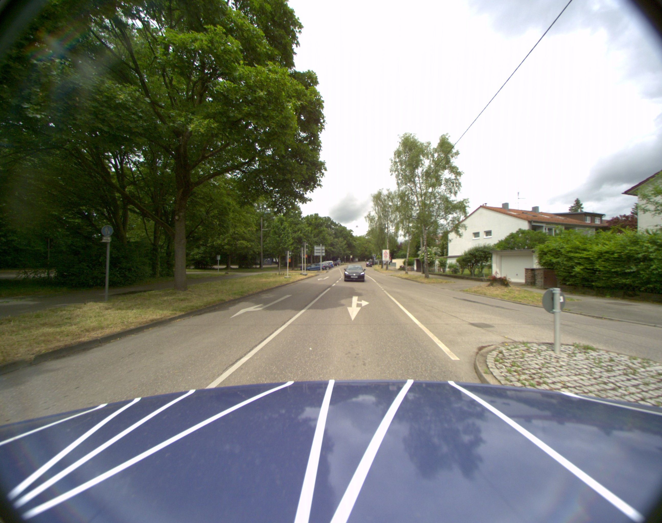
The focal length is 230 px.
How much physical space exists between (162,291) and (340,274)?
66.6 ft

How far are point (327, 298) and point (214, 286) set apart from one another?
7.53 meters

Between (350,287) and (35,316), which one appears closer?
(35,316)

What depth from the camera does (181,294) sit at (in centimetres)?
1043

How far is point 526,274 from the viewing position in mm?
16122

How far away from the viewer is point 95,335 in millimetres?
5229

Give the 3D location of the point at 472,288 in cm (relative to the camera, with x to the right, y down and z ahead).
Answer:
(831, 146, 1375)

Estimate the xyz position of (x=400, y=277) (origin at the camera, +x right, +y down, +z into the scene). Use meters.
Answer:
(7.86, 1.61, 26.96)

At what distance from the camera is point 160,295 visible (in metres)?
10.4

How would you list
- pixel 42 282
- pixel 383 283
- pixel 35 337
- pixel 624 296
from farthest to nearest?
pixel 383 283
pixel 42 282
pixel 624 296
pixel 35 337

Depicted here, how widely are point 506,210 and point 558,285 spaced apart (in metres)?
25.2

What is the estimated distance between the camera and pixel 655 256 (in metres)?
8.70

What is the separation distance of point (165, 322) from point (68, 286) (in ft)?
35.9

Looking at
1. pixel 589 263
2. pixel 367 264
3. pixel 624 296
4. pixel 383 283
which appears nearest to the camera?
pixel 624 296

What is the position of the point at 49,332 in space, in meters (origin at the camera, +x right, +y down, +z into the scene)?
(-6.53, 1.58, 5.36)

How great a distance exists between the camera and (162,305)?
844cm

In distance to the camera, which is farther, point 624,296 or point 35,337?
point 624,296

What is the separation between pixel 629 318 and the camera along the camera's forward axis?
7.33 meters

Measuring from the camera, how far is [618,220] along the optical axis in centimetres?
3231

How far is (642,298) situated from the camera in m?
9.41

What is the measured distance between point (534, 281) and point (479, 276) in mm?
4865

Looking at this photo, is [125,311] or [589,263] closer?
[125,311]

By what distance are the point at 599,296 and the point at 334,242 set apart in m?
65.4
